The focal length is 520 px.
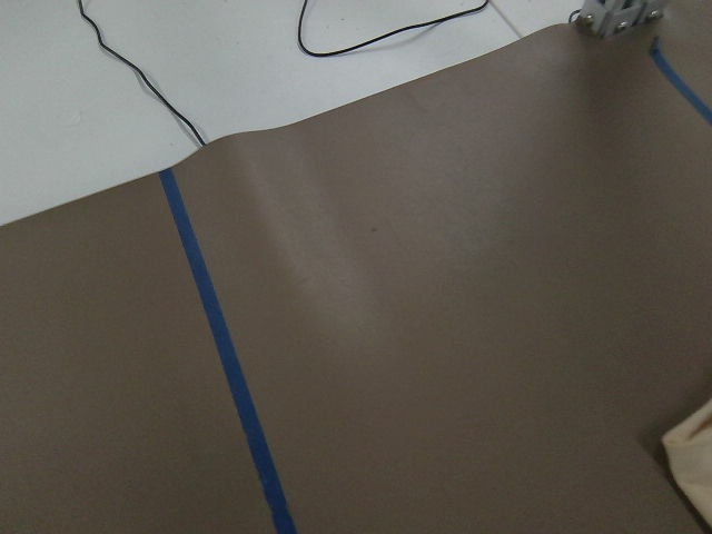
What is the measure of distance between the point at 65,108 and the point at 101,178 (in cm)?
11.4

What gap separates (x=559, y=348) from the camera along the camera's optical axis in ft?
1.048

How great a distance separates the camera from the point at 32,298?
13.60 inches

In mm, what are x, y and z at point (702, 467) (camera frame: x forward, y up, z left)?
(284, -109, -191)

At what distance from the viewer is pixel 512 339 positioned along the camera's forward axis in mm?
323

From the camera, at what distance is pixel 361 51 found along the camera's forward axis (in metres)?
0.588

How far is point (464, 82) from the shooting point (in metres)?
0.420

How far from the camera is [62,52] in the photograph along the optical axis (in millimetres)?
600

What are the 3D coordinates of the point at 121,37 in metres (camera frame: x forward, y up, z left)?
(0.609, 0.275, 0.277)

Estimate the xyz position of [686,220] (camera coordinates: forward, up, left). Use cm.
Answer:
(35.7, 3.4, -22.8)

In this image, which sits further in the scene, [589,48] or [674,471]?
[589,48]

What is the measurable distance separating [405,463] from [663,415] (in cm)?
15.3

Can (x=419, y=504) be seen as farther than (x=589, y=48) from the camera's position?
No

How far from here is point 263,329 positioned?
330mm

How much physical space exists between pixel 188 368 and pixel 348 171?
0.178 metres

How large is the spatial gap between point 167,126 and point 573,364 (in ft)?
1.487

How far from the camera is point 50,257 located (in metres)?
0.359

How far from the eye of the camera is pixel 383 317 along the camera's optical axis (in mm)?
332

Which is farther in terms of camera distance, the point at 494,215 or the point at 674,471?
the point at 494,215

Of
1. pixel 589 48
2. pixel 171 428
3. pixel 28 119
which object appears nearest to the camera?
pixel 171 428

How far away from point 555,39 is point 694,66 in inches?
4.44

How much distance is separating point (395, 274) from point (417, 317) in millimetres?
34

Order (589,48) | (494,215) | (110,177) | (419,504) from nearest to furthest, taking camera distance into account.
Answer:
(419,504) < (494,215) < (589,48) < (110,177)
